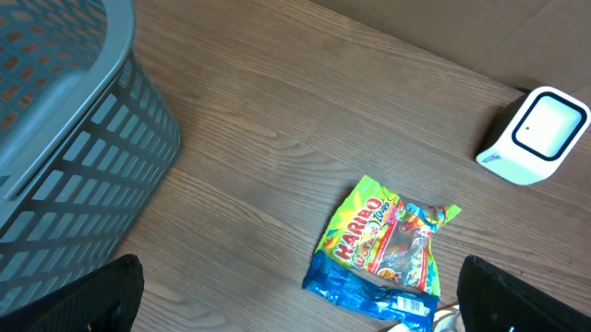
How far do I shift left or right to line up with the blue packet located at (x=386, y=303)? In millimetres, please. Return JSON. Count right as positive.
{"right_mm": 122}
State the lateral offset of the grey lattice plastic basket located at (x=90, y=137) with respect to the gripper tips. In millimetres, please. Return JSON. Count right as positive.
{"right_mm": -165}
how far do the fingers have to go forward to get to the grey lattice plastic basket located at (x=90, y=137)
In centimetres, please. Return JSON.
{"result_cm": 15.4}
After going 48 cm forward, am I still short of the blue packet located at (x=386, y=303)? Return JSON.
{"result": false}
